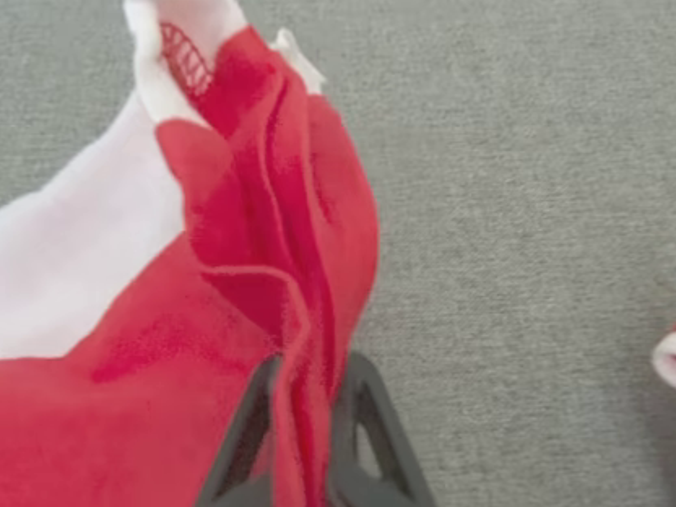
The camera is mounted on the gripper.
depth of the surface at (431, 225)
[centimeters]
20.5 centimeters
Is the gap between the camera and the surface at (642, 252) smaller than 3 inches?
no
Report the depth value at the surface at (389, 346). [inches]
7.2 inches
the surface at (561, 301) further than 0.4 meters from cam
no
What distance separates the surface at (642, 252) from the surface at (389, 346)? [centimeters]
7.3 centimeters
